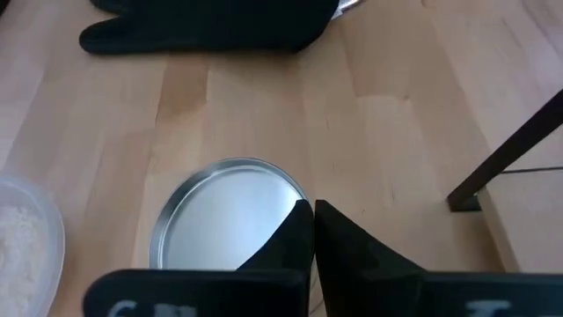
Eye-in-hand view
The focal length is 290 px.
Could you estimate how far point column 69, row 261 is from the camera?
21.3 cm.
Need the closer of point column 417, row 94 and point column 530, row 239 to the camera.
Point column 530, row 239.
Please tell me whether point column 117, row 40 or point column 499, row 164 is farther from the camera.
Point column 117, row 40.
